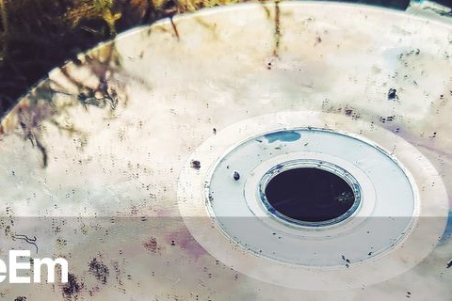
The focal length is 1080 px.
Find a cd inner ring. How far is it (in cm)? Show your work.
Location: (322, 222)
Edges: (178, 188), (445, 213)
Span in the image = sqrt((445 - 178)^2 + (213 - 188)^2) = 268 px
Physical span ≈ 4.6 cm
Distance from the camera = focal length * physical span / span in the image = 1080 * 4.6 / 268 = 18.5 cm
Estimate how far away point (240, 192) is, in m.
0.187
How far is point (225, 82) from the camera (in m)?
0.203
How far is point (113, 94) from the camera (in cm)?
20.2
